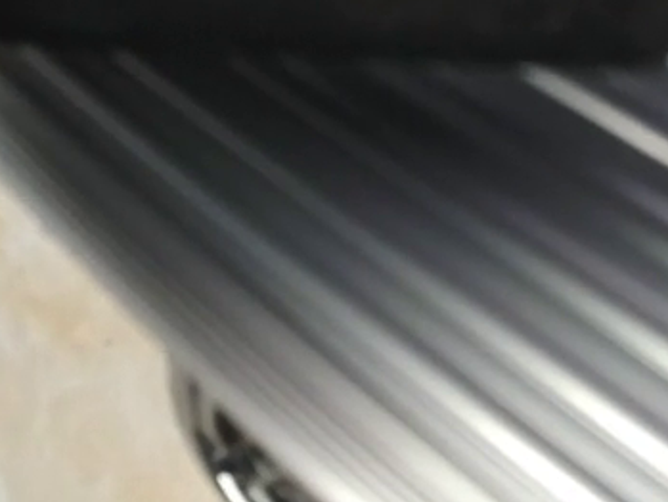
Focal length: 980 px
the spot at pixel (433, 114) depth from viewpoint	2.3 inches
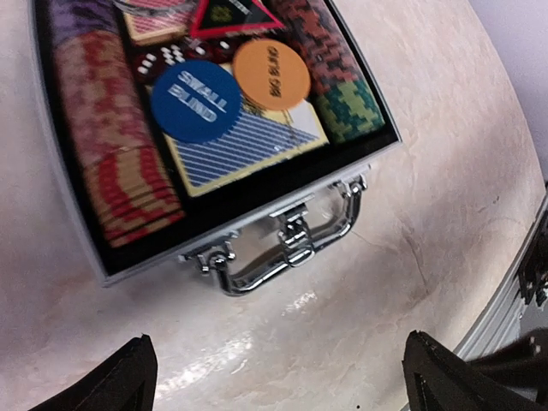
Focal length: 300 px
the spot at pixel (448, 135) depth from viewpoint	10.9 inches
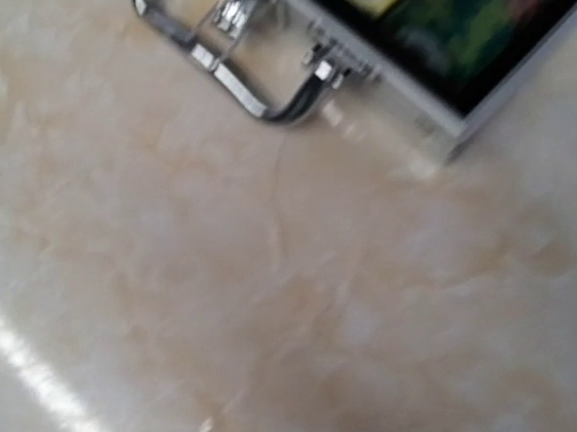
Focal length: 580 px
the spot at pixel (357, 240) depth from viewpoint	8.8 inches
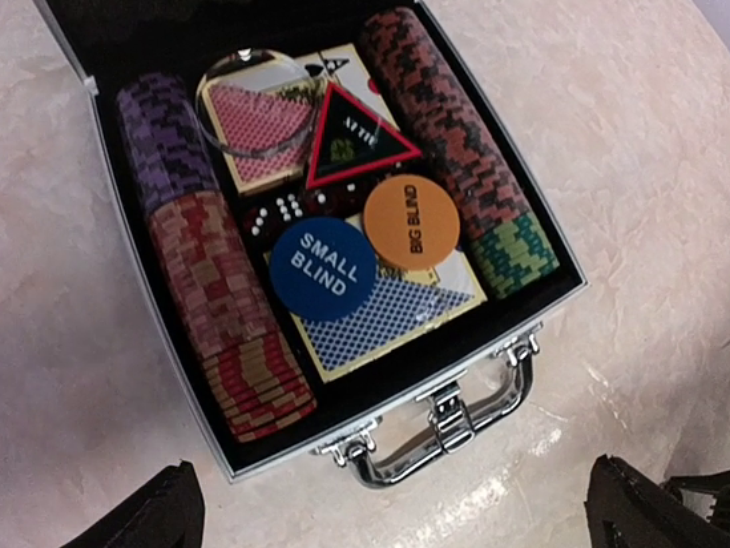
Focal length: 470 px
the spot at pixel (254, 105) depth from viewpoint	8.7 inches
